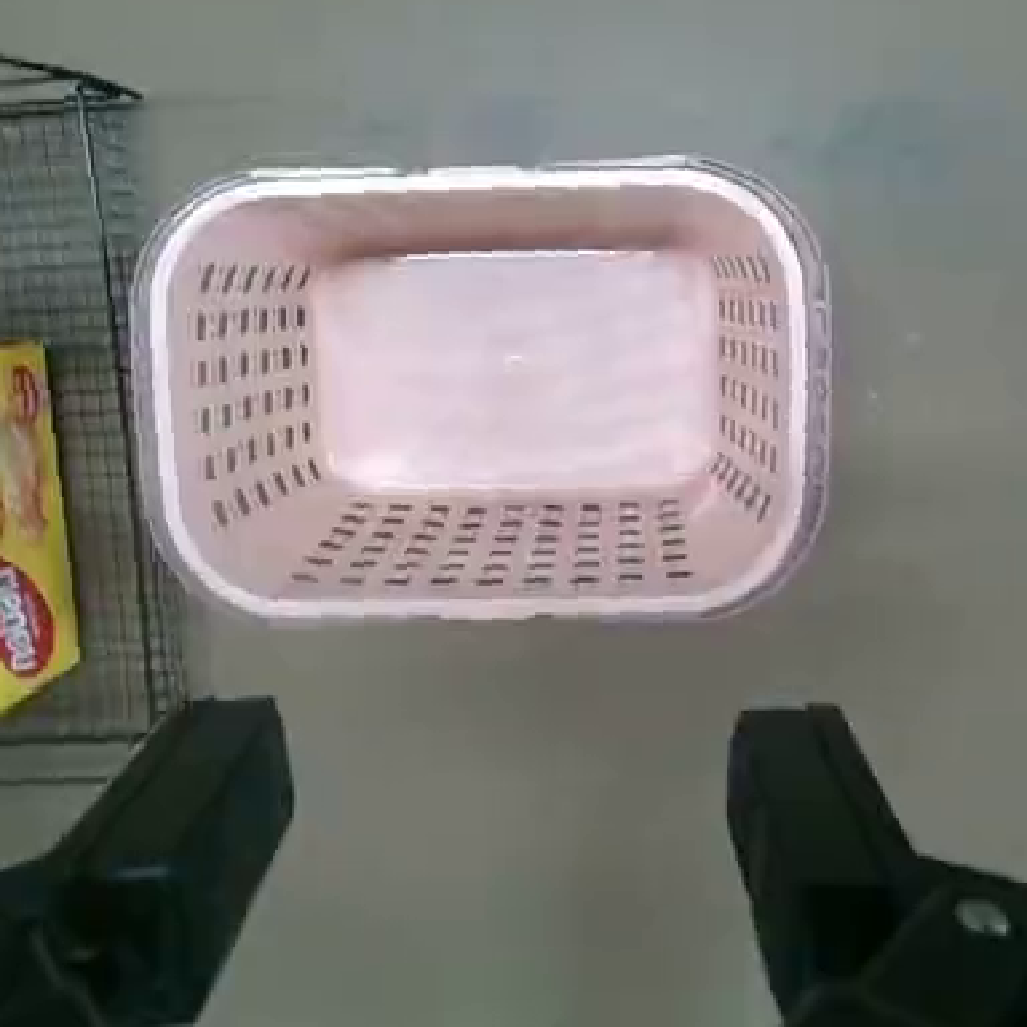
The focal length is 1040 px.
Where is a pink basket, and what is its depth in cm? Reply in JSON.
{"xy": [485, 568], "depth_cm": 50.8}
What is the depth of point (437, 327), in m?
0.610
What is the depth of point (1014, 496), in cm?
61.5
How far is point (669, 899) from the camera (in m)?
0.650
